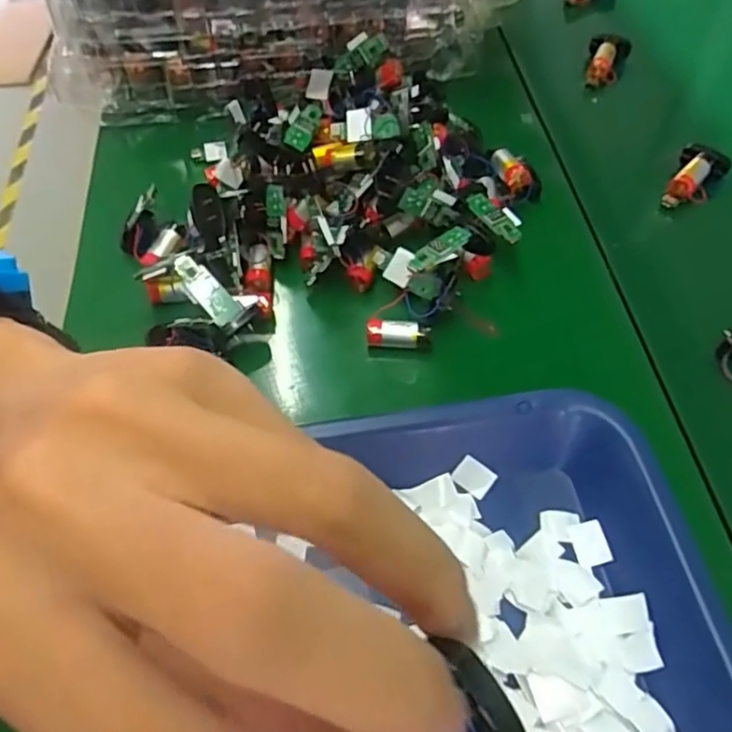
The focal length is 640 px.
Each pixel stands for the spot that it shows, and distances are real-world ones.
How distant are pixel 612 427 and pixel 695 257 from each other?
0.200m

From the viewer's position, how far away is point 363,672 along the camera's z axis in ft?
0.296

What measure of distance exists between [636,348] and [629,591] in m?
0.221

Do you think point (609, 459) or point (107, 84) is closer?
point (609, 459)

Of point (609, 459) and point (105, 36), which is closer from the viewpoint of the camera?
point (609, 459)

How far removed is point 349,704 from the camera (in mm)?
90

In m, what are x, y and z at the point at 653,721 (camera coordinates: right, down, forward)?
(0.117, 0.145, 0.262)

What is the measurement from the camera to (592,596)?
0.290 meters

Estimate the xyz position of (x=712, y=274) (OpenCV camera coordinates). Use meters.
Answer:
(0.232, -0.061, 0.428)

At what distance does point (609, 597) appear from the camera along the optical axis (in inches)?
11.39

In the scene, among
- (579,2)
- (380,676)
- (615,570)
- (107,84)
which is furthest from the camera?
(579,2)

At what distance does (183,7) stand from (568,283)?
32.9 centimetres

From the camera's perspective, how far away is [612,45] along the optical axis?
1.731ft

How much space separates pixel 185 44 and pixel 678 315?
15.13 inches

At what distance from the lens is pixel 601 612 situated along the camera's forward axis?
11.25 inches

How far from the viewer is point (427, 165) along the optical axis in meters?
0.424

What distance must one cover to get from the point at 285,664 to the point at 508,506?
0.817 ft

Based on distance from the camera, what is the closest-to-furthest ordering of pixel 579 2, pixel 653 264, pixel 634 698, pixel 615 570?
pixel 634 698, pixel 615 570, pixel 653 264, pixel 579 2

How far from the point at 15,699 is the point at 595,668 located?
0.241 metres

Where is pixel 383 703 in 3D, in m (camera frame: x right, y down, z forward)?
(0.002, 0.049, 0.093)

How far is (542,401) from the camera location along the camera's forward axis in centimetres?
31.5

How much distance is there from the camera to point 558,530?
30.9 centimetres

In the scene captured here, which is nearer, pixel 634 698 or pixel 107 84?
pixel 634 698
